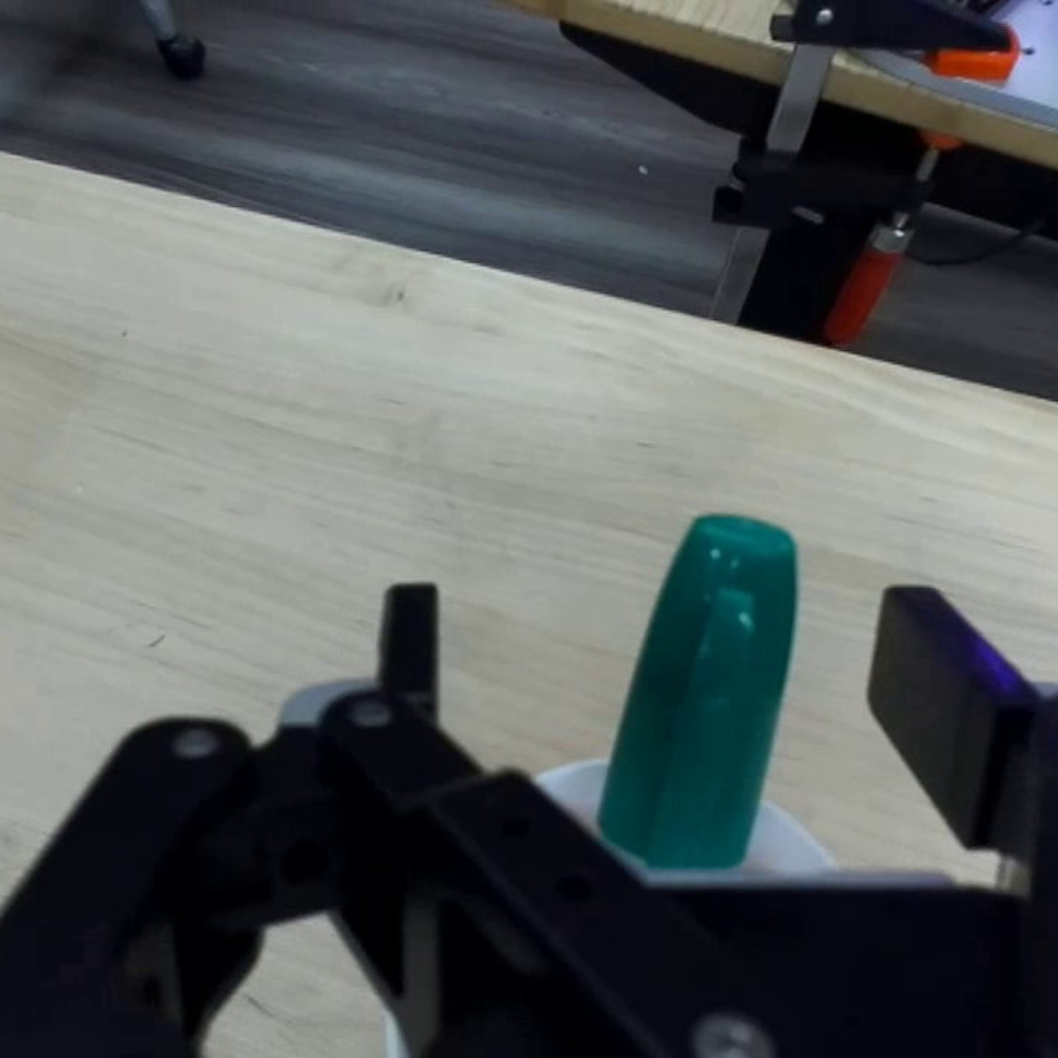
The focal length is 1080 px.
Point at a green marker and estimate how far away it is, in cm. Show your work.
Location: (703, 706)
Edge pixels: (632, 678), (779, 710)
Size in pixels = sqrt((779 - 632)^2 + (710 - 678)^2) = 150 px
Real size ≈ 2.0 cm
Distance = focal length * real size / size in pixels = 1080 * 2.0 / 150 = 14.4 cm
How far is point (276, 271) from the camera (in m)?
0.330
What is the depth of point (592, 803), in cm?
16.5
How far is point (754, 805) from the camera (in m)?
0.149
